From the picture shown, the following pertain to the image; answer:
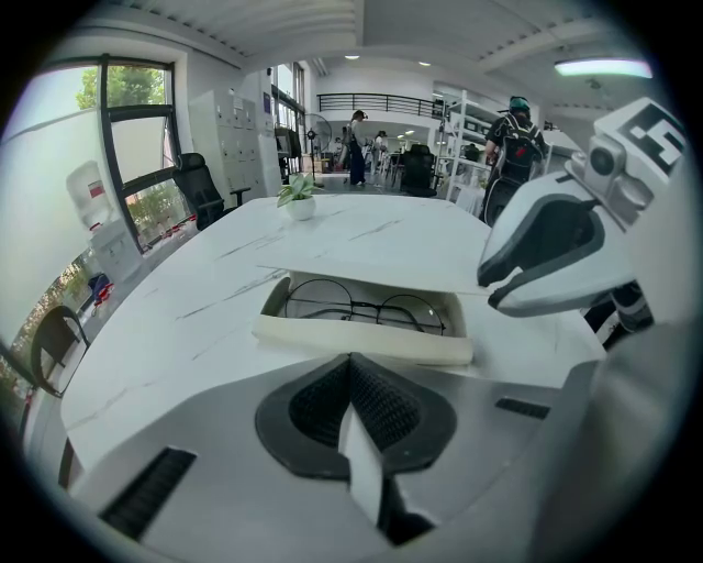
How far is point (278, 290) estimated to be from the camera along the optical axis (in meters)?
0.147

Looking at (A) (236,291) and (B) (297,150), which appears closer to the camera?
(A) (236,291)

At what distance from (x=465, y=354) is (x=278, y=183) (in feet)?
11.437

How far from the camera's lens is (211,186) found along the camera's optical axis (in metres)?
1.303

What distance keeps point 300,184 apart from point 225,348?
0.288 meters

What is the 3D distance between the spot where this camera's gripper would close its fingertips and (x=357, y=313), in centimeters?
3.7

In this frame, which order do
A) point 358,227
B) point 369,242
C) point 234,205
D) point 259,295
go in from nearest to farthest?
point 259,295, point 369,242, point 358,227, point 234,205

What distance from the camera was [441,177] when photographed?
87.19 inches

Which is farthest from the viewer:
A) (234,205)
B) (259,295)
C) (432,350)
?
(234,205)

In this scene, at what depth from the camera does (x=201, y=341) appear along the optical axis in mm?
115

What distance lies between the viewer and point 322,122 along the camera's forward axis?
3378 mm

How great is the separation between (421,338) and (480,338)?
6.5 centimetres

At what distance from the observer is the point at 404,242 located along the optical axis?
0.252 meters

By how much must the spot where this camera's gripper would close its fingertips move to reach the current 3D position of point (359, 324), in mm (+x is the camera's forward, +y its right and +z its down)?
(9, 0, -17)

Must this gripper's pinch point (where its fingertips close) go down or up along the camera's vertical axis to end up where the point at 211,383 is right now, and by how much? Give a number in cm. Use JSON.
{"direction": "down", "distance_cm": 2.7}

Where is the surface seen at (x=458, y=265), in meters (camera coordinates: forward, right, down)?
(0.204, 0.152, -0.014)

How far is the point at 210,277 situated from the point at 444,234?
387mm

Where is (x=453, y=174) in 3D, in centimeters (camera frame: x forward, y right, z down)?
(195.9, 152.4, -148.8)

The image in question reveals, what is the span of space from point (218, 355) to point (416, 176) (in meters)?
3.053

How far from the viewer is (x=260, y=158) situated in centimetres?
207.8

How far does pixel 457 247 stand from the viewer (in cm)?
24.3

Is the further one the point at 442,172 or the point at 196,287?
the point at 442,172

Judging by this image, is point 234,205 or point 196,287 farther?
point 234,205

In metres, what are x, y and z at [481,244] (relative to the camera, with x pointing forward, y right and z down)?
(0.258, 0.248, -0.058)

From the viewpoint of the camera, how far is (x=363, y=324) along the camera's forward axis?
0.389 ft

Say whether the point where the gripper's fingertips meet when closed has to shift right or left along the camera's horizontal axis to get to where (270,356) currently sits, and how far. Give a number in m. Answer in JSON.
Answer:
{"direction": "left", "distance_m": 0.068}

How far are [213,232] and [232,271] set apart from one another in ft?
0.672
